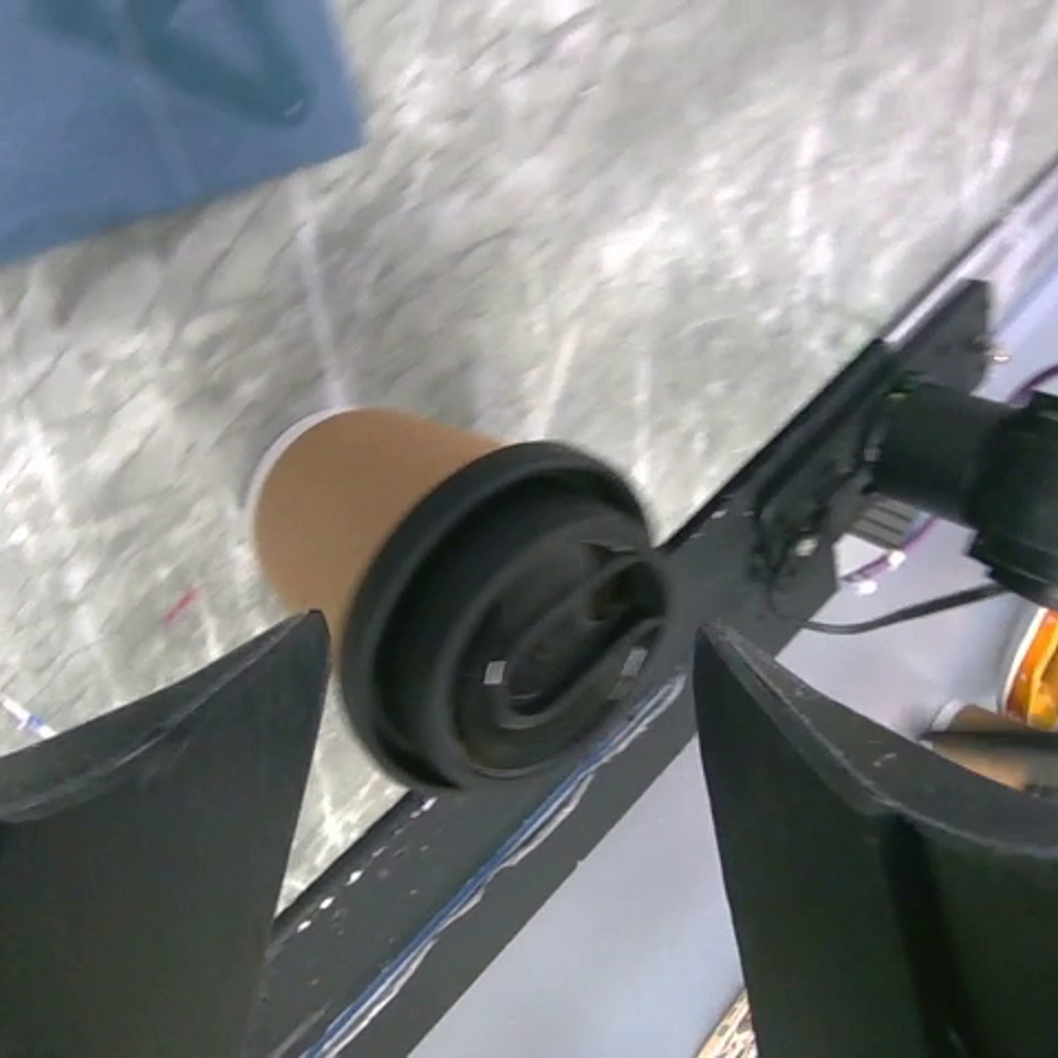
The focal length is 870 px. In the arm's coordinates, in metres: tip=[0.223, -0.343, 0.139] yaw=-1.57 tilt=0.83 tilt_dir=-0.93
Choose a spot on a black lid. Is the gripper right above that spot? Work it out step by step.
Black lid: at (508, 618)
Going straight down, the gripper lands at: (404, 570)
Offset right in the picture ≈ 0.017 m
Offset up in the picture ≈ -0.011 m
Picture right, in the arm's axes = (cos(yaw), sin(yaw)) = (cos(-1.57), sin(-1.57)) = (0.001, -1.000)
Picture up, in the arm's axes = (-sin(yaw), cos(yaw)) = (1.000, 0.001)
Move = offset right × picture right + offset up × picture up = 0.017 × (0.001, -1.000) + (-0.011) × (1.000, 0.001) = (-0.011, -0.017) m
Target = tip + move = (0.223, -0.343) + (-0.011, -0.017) = (0.212, -0.360) m
Length of the move = √((-0.011)² + (-0.017)²) = 0.02025 m
Lined up (within 0.02 m)? 0.02025 ≥ 0.02, so no
